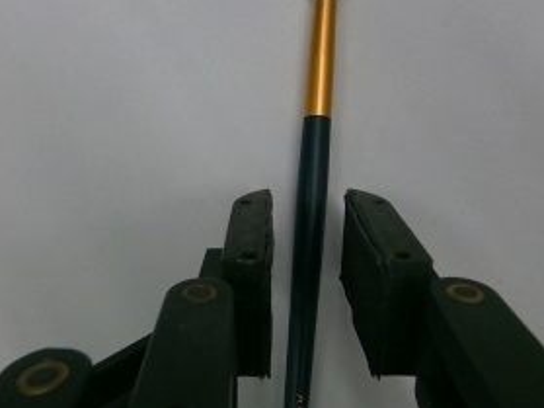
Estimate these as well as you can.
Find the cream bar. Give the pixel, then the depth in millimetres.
This photo doesn't show any cream bar.
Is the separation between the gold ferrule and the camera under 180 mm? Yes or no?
Yes.
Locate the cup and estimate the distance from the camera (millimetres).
I can't find the cup in this picture.
